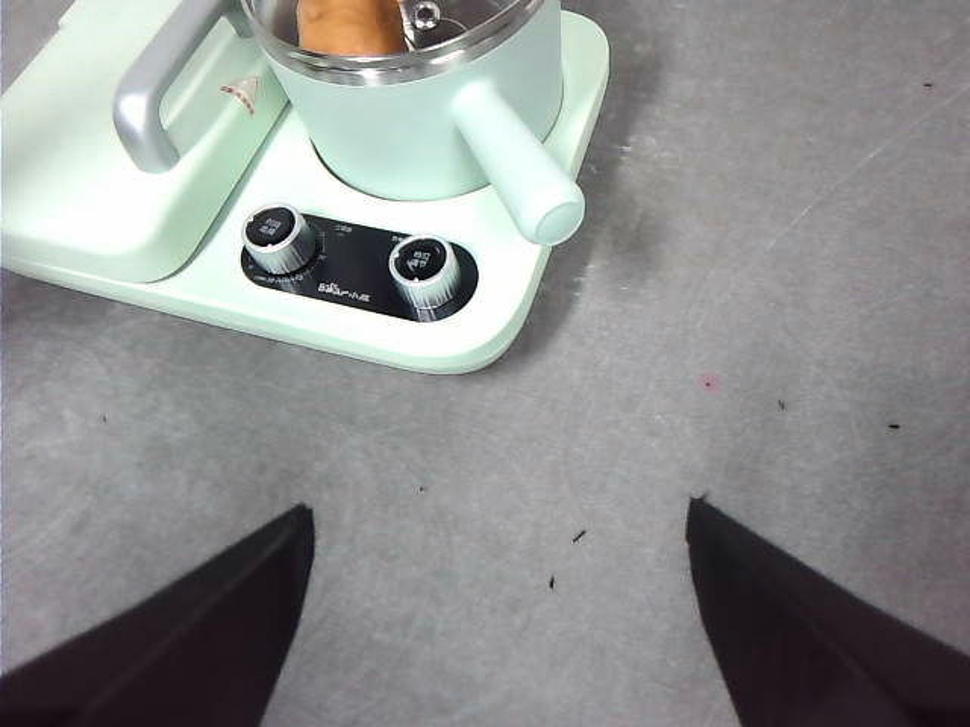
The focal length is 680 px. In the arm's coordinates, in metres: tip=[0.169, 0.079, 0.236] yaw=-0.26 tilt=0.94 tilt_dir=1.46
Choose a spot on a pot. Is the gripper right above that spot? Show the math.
Pot: at (417, 114)
Going straight down, the gripper lands at: (592, 679)
Error right in the picture ≈ -0.056 m
Error up in the picture ≈ 0.226 m
Picture right, in the arm's axes = (cos(yaw), sin(yaw)) = (cos(-0.26), sin(-0.26)) = (0.966, -0.257)
Picture up, in the arm's axes = (-sin(yaw), cos(yaw)) = (0.257, 0.966)
Move = error right · picture right + error up · picture up = -0.056 · (0.966, -0.257) + 0.226 · (0.257, 0.966) = (0.004, 0.233) m
Target = tip + move = (0.169, 0.079) + (0.004, 0.233) = (0.173, 0.312) m
Distance to move = √(0.004² + 0.233²) = 0.233 m
Lined up (within 0.02 m)? 0.233 ≥ 0.02, so no
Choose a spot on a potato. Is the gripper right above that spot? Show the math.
Potato: at (349, 23)
Going straight down, the gripper lands at: (592, 679)
Error right in the picture ≈ -0.087 m
Error up in the picture ≈ 0.274 m
Picture right, in the arm's axes = (cos(yaw), sin(yaw)) = (cos(-0.26), sin(-0.26)) = (0.966, -0.257)
Picture up, in the arm's axes = (-sin(yaw), cos(yaw)) = (0.257, 0.966)
Move = error right · picture right + error up · picture up = -0.087 · (0.966, -0.257) + 0.274 · (0.257, 0.966) = (-0.014, 0.287) m
Target = tip + move = (0.169, 0.079) + (-0.014, 0.287) = (0.155, 0.366) m
Distance to move = √((-0.014)² + 0.287²) = 0.287 m
Lined up (within 0.02 m)? 0.287 ≥ 0.02, so no
